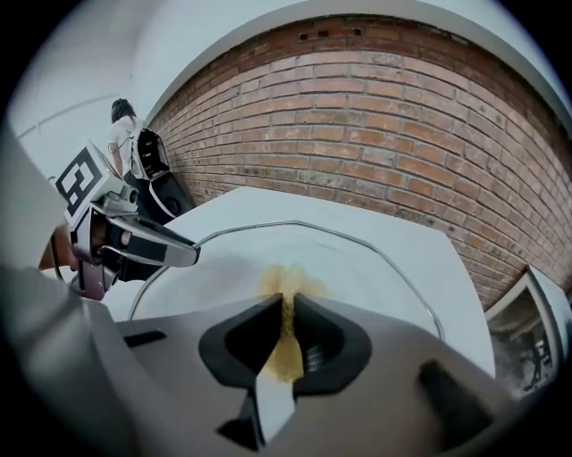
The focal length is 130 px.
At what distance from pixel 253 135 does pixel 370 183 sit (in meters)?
0.564

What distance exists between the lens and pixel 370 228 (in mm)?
324

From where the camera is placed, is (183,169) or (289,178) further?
(183,169)

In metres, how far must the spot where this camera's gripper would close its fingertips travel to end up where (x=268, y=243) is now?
0.181

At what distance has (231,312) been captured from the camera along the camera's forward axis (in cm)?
7.0

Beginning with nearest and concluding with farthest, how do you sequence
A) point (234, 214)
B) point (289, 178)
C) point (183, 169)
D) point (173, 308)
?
point (173, 308) → point (234, 214) → point (289, 178) → point (183, 169)

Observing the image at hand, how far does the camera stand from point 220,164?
77.3 centimetres

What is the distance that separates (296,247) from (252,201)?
26.7 cm

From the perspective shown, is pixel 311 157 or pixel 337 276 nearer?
pixel 337 276

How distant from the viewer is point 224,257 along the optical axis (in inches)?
9.70

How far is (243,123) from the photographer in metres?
0.553

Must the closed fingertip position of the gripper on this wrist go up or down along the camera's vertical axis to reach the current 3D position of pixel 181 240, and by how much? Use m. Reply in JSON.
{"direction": "up", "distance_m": 0.035}

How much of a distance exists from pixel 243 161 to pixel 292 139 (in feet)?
1.033

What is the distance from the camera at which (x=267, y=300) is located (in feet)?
0.321

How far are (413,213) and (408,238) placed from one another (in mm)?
223

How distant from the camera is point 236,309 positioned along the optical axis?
76 mm

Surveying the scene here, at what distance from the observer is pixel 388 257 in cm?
24.0

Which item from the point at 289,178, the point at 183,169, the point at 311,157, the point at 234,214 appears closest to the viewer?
the point at 234,214

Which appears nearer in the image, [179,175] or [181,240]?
[181,240]

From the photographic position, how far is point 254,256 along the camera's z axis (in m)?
0.251

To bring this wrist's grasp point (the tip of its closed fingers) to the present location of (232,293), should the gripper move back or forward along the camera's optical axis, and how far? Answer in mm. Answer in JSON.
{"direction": "forward", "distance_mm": 80}

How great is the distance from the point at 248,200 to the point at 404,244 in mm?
489

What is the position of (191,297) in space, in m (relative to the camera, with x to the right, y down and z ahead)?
(-0.152, 0.110, 0.172)

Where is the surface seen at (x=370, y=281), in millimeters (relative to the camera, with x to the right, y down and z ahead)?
(139, 91, 198)

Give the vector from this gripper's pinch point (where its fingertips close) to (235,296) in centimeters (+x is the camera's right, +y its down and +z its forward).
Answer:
(-7.2, 5.1, 7.6)

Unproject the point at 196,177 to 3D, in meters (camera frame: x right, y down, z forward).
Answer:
(-0.789, -0.437, 0.990)

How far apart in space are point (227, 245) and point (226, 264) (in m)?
0.053
